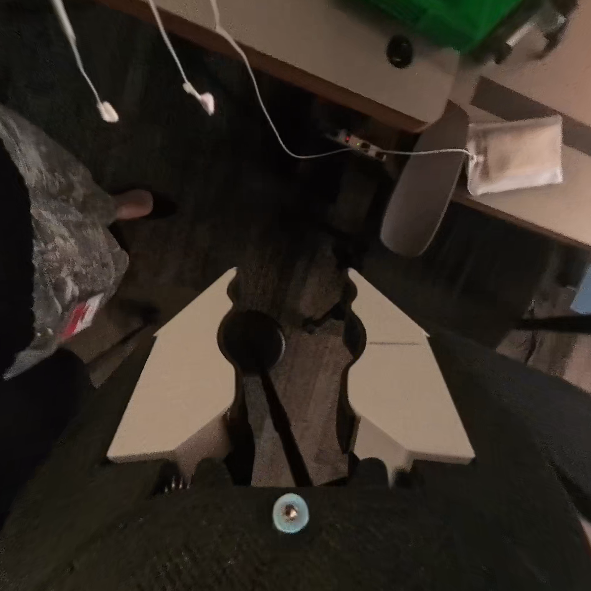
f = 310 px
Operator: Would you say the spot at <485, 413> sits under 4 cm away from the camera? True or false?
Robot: false
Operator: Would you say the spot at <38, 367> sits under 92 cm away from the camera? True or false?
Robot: true
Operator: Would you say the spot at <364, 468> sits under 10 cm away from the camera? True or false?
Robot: true
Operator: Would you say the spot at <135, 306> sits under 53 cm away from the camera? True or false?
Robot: false
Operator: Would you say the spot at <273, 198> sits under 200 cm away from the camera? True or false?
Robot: true
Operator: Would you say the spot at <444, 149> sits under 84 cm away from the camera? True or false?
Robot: true
